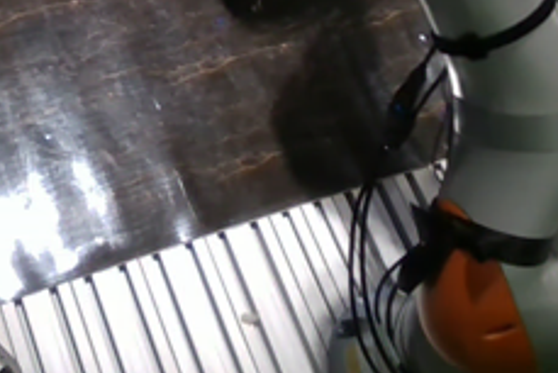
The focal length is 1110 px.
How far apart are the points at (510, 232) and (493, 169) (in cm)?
5.5
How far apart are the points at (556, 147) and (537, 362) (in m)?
0.193
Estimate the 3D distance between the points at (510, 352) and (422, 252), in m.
0.110
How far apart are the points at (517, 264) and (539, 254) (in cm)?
2.0
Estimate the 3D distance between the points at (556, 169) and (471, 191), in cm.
7.3
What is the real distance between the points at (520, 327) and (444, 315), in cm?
6.2
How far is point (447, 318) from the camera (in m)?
0.964
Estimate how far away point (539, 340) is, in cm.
94.7
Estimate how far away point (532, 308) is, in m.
0.942
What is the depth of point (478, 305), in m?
0.948
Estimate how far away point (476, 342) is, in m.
0.955
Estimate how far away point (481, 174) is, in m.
0.945
